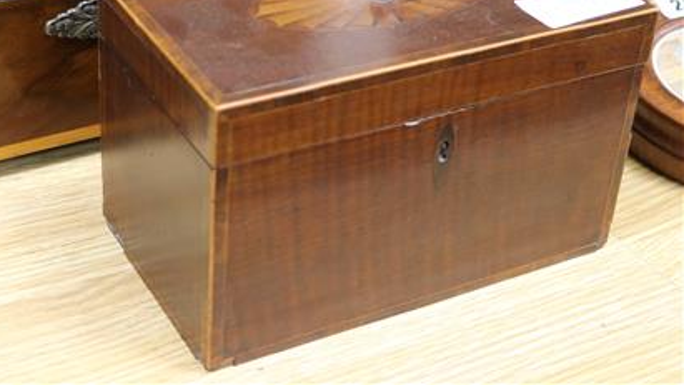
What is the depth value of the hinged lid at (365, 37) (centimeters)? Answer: Around 78.1 cm.
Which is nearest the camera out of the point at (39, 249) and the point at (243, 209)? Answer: The point at (243, 209).
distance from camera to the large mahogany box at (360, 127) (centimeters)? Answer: Around 76.4 cm.
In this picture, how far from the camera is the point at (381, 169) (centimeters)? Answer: Around 78.0 cm.
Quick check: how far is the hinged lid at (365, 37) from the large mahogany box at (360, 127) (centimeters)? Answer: Around 4.2 cm.
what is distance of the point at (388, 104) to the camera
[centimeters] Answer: Around 76.4 cm.
